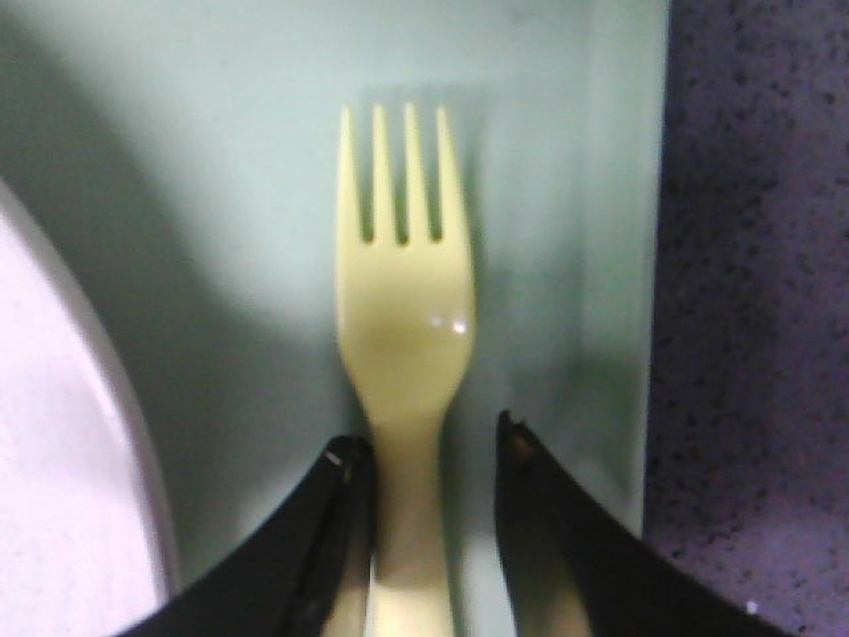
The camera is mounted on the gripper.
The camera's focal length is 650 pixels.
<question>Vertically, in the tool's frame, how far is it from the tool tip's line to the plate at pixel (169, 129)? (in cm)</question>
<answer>up 5.9</answer>
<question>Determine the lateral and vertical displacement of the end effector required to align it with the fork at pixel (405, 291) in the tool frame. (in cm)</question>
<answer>left 0.6 and up 3.2</answer>
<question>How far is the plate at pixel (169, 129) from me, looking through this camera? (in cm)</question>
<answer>11.6</answer>
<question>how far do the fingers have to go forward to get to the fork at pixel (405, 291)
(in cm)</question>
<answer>1.2</answer>
